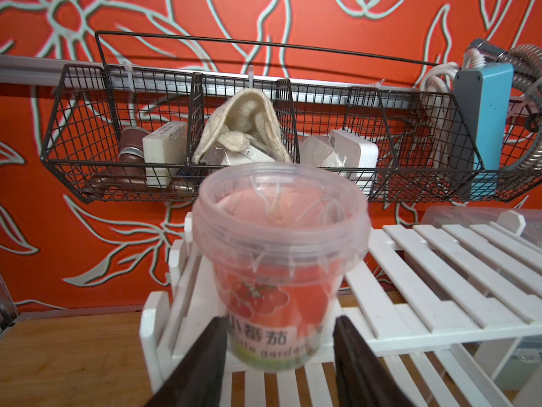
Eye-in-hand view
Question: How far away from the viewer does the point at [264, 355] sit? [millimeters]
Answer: Roughly 92mm.

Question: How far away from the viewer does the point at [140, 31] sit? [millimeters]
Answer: Roughly 306mm.

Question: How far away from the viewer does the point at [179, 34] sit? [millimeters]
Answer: Roughly 312mm.

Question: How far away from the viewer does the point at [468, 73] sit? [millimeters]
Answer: Roughly 257mm.

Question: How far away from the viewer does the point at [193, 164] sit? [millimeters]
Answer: Roughly 220mm.

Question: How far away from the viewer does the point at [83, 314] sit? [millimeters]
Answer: Roughly 466mm.

